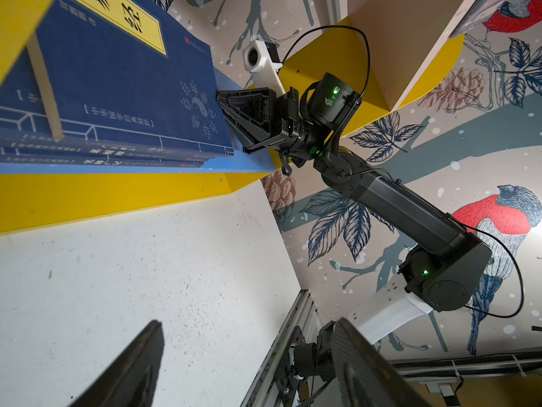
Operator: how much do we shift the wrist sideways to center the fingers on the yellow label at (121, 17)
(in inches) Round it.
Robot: 4 to the left
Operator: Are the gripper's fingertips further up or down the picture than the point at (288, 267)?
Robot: down
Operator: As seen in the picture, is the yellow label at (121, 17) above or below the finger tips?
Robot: above
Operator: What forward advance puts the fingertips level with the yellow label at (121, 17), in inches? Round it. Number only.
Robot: 6
